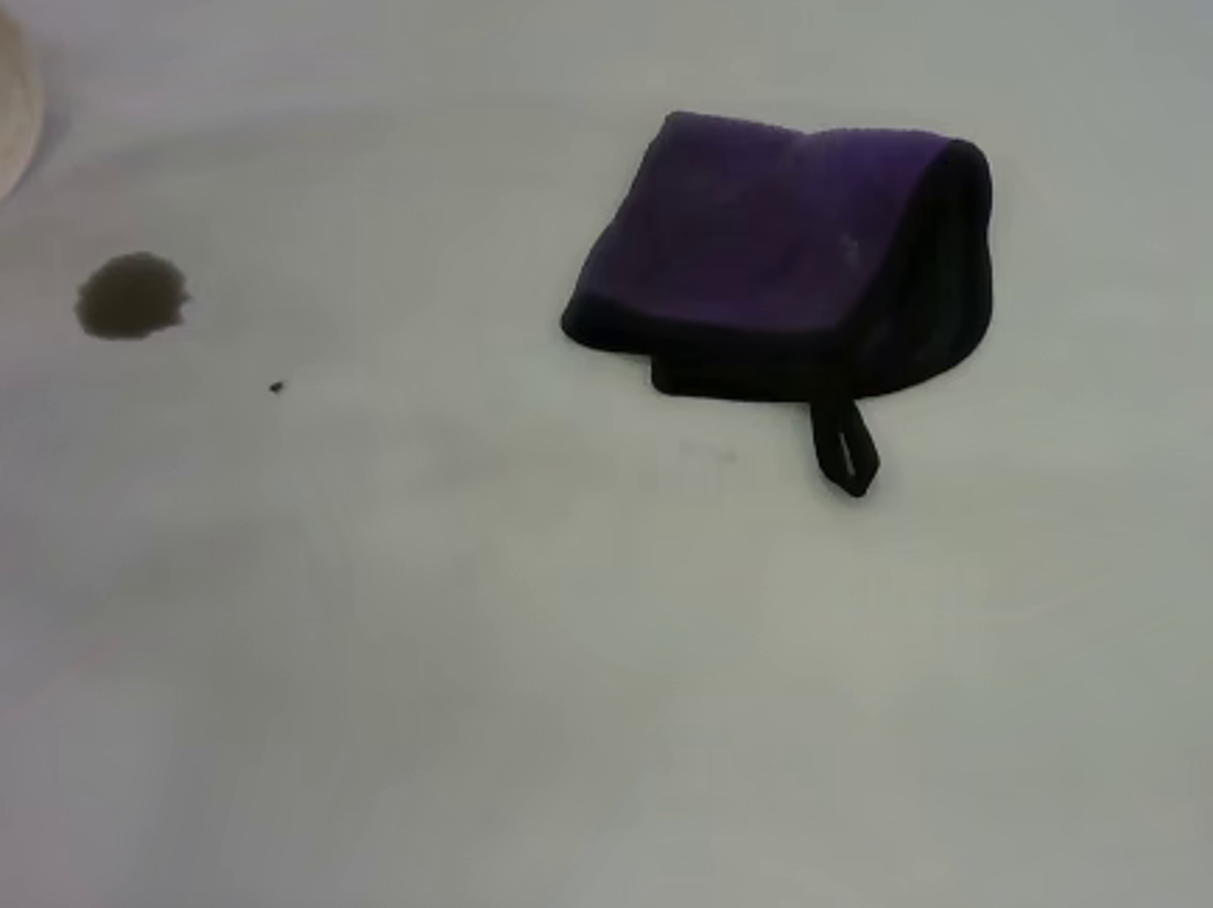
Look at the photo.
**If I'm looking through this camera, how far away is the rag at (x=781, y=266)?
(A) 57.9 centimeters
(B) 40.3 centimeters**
(A)

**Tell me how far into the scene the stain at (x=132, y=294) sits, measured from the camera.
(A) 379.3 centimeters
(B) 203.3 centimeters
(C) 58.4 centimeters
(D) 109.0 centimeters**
(C)

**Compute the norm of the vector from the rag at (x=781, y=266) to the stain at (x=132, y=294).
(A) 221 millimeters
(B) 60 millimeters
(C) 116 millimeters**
(A)

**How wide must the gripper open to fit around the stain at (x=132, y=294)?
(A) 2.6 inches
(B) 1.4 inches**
(B)

